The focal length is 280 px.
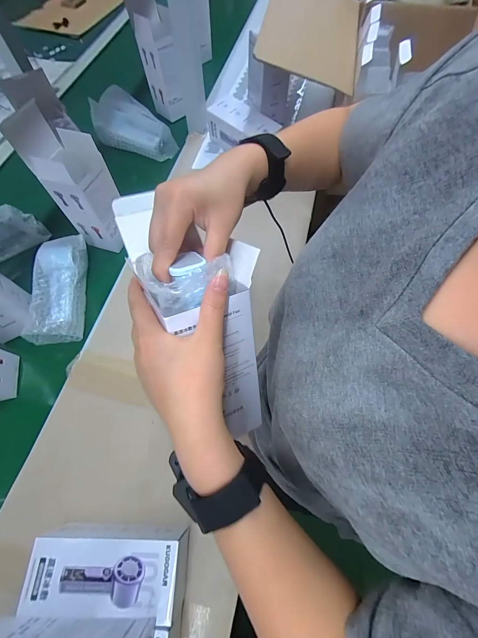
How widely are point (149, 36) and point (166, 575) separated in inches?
37.13

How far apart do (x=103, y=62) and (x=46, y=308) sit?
92.3 cm

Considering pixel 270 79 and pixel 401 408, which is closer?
pixel 401 408

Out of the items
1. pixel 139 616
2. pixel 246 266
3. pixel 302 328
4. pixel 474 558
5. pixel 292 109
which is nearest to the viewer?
pixel 474 558

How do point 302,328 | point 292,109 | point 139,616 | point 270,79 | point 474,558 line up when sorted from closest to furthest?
point 474,558 < point 302,328 < point 139,616 < point 270,79 < point 292,109

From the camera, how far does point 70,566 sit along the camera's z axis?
0.309 meters

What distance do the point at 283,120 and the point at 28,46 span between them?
89.6 cm

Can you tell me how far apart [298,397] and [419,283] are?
0.094 m

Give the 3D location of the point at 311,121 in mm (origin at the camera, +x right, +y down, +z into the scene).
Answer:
(77, -211, 302)

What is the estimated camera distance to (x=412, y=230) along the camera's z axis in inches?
6.73

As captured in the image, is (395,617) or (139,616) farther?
(139,616)

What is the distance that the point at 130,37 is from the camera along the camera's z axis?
2.871ft

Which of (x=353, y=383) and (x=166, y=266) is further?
(x=166, y=266)

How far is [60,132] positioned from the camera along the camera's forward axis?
0.445 metres

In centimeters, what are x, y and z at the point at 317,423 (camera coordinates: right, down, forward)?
(4.5, 6.0, 16.2)

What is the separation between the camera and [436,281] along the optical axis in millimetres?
146

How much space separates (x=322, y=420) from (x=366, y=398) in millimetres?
28

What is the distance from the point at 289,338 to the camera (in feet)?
0.714

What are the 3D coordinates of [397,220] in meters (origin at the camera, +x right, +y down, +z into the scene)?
(0.101, -0.063, 0.180)

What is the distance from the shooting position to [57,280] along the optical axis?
1.620 ft

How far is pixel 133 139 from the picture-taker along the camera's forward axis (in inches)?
26.46

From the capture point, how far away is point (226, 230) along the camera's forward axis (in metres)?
0.234

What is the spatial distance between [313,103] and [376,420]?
88.8 cm
